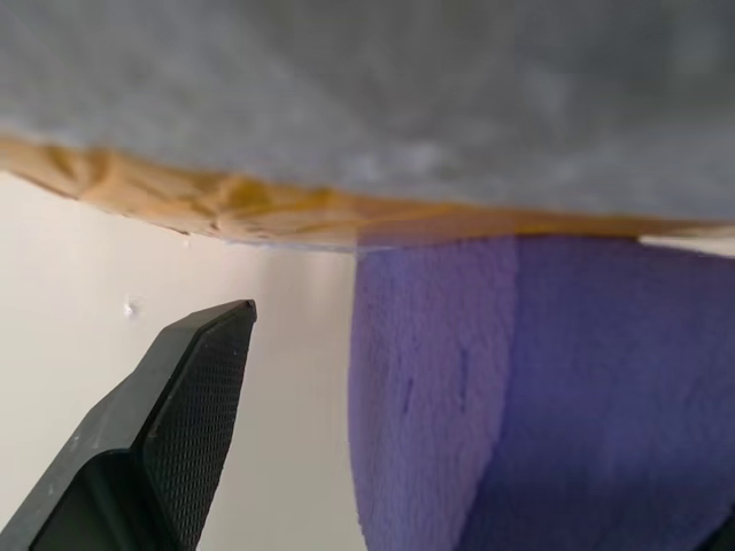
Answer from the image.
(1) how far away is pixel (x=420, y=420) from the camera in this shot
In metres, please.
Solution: 0.064 metres
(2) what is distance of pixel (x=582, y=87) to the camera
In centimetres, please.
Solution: 3.3 centimetres
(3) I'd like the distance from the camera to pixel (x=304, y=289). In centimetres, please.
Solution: 15.8 centimetres
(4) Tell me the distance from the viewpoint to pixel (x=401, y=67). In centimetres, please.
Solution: 2.9 centimetres
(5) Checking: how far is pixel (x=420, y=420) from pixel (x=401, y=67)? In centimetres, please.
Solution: 4.9 centimetres
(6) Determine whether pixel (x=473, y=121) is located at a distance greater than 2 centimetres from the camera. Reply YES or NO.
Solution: YES
